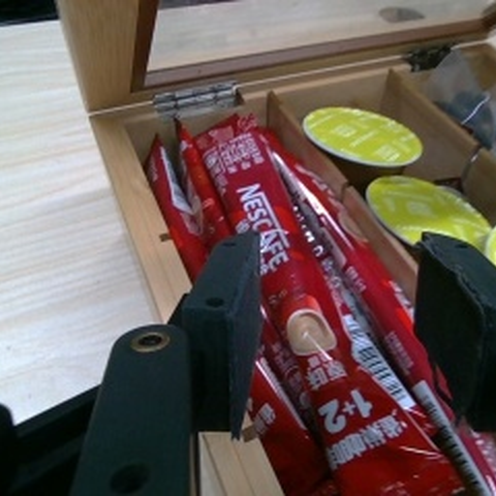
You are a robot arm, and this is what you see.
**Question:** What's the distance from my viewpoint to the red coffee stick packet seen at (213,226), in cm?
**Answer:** 16.2

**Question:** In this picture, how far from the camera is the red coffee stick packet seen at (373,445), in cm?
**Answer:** 10.7

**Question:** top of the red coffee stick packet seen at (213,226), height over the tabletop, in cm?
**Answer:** 7.2

